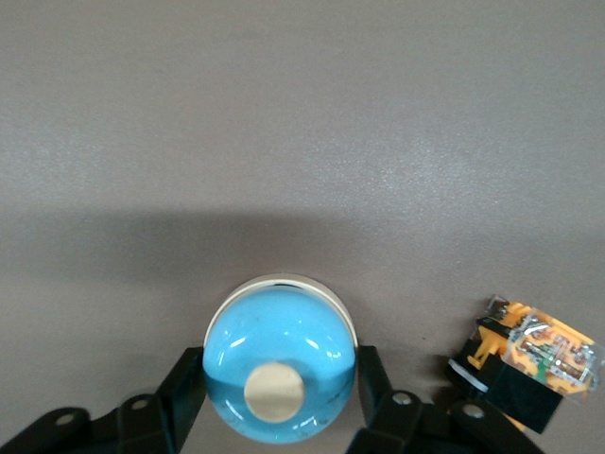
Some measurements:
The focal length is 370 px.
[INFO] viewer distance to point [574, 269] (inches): 6.0
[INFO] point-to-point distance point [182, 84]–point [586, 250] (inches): 7.2
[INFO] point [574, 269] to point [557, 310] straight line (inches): 0.7
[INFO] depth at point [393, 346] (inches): 6.1
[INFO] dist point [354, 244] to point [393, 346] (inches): 1.9
